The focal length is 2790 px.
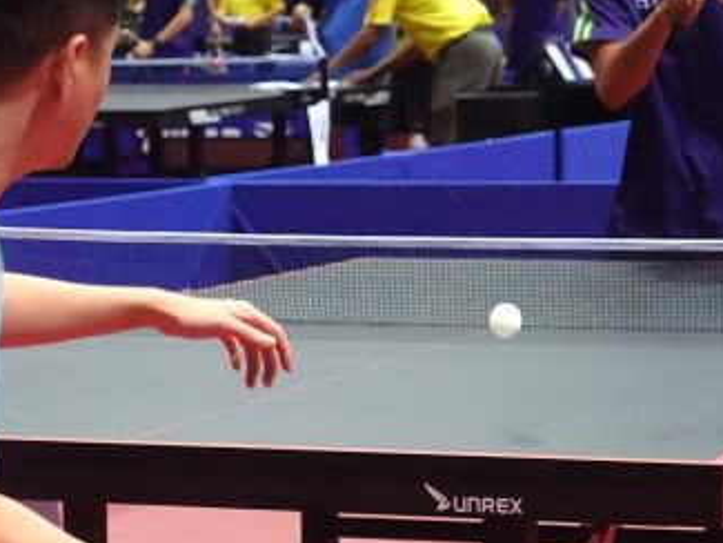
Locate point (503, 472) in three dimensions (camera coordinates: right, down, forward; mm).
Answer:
(181, 255, 3544)

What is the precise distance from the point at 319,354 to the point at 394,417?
2.68ft

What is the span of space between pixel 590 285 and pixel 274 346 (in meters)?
2.64

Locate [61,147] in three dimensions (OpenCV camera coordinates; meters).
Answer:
(-0.25, -0.10, 2.33)

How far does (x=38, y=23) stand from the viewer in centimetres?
224

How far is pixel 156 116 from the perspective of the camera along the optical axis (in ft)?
38.2

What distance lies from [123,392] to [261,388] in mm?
216

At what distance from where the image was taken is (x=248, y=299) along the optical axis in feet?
17.4

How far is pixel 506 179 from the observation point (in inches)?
430

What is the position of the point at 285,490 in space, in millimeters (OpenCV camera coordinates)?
(-98, 285, 3641)

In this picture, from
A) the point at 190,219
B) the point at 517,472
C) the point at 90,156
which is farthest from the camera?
the point at 90,156

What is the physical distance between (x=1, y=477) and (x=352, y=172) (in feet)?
19.9

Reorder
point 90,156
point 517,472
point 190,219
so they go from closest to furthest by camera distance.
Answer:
point 517,472
point 190,219
point 90,156

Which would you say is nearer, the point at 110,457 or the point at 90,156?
the point at 110,457

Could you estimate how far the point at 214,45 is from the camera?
19193mm

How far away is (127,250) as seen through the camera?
7531 mm

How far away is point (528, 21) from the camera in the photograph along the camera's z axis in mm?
16145

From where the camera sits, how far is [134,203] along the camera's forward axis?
27.3ft

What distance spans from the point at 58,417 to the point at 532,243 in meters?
1.28

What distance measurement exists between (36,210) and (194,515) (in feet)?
4.28

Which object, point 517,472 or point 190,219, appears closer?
point 517,472

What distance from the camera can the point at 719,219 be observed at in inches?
218
